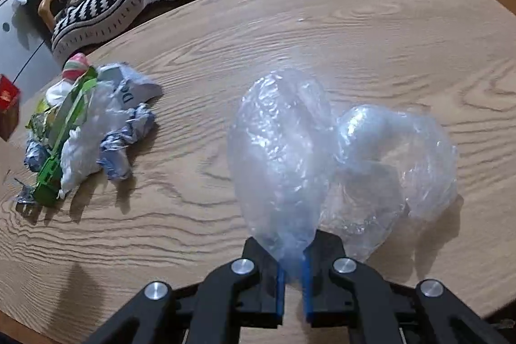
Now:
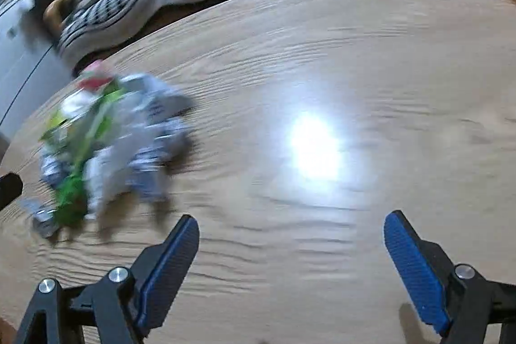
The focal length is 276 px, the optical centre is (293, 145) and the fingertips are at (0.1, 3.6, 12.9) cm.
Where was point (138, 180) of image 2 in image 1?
[103, 159]
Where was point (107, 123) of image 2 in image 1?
[80, 109]
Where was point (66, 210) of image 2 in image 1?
[43, 190]
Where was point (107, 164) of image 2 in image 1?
[76, 145]
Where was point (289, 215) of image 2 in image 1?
[235, 192]
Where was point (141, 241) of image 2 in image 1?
[106, 217]
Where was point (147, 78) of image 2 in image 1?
[121, 68]
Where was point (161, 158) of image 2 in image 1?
[123, 140]
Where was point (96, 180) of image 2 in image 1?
[66, 159]
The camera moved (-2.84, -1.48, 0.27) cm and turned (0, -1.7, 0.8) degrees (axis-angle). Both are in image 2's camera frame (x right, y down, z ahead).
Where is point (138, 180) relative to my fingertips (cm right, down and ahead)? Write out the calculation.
Match in image 1: (103, 159)
Lens distortion: too large to triangulate
Depth ≈ 20.4 cm
Right of the camera ≈ -13.0 cm
Down from the camera ≈ 3.0 cm
Offset = (right, down, depth) - fingertips = (-13.0, 3.0, 20.4) - (0.1, 3.6, 12.9) = (-13.1, -0.6, 7.5) cm
Between the fingers? no
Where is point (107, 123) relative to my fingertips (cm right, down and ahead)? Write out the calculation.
Match in image 1: (80, 109)
Lens distortion: too large to triangulate
Depth ≈ 22.2 cm
Right of the camera ≈ -18.0 cm
Down from the camera ≈ -2.1 cm
Offset = (right, down, depth) - fingertips = (-18.0, -2.1, 22.2) - (0.1, 3.6, 12.9) = (-18.1, -5.7, 9.3) cm
Between the fingers? no
